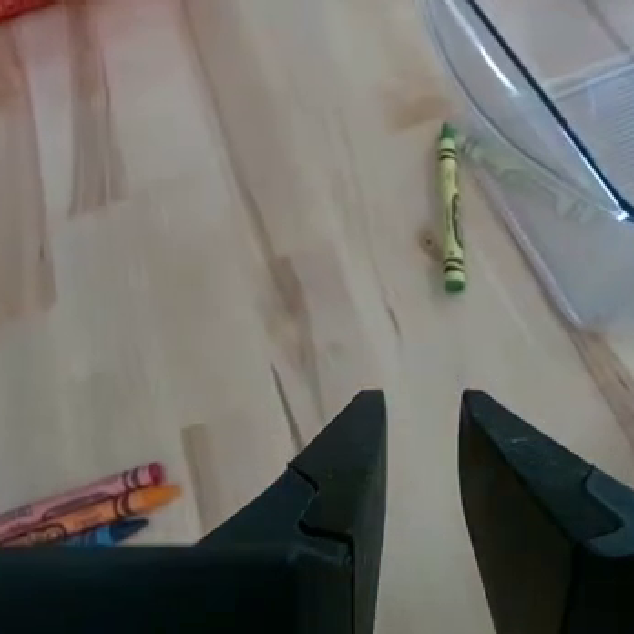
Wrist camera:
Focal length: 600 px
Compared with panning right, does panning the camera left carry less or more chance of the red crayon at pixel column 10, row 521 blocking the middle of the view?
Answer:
more
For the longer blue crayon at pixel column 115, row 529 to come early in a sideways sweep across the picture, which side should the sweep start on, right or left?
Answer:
left
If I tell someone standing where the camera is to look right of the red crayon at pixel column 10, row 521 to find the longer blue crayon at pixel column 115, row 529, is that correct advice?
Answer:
yes
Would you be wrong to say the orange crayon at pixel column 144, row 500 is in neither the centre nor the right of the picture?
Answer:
no
